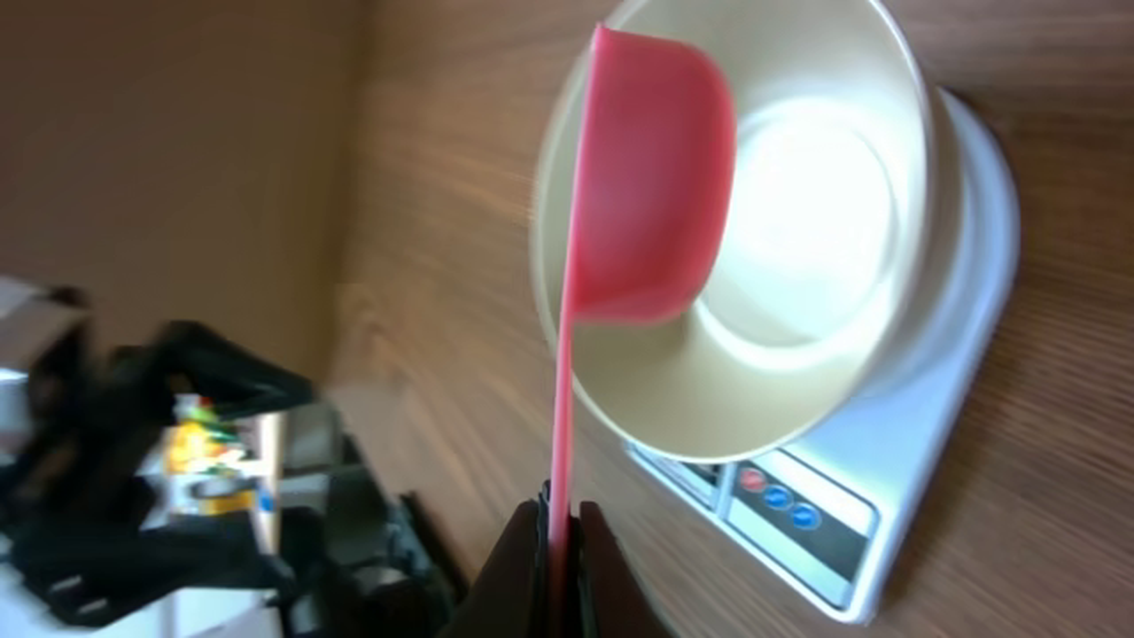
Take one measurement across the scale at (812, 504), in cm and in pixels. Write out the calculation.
Real size ≈ 17.6 cm
Edge pixels: (740, 543), (1018, 231)
Apparent size = sqrt((1018 - 740)^2 + (543 - 231)^2) = 418 px
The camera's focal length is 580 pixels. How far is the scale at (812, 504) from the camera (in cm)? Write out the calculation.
Depth = focal length * real size / apparent size = 580 * 17.6 / 418 = 24.4 cm
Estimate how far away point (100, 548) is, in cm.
22.7
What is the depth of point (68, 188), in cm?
72.3
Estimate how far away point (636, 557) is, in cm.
36.0
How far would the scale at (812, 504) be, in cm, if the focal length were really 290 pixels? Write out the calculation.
Depth = focal length * real size / apparent size = 290 * 17.6 / 418 = 12.2 cm
